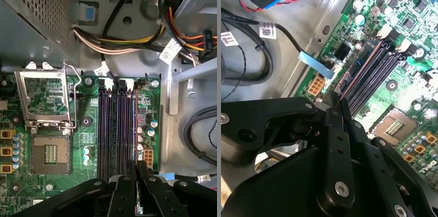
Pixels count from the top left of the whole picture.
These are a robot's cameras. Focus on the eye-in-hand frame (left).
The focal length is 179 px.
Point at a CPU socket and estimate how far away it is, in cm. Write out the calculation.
Position in the image: (50, 154)
Endpoints: (31, 154), (69, 154)
Apparent size = 69 - 31 = 38 px
Actual size ~ 4.1 cm
Distance from the camera = focal length * actual size / apparent size = 179 * 4.1 / 38 = 19.3 cm
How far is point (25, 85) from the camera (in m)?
0.174
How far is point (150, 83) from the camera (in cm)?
19.6
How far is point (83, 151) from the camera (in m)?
0.195
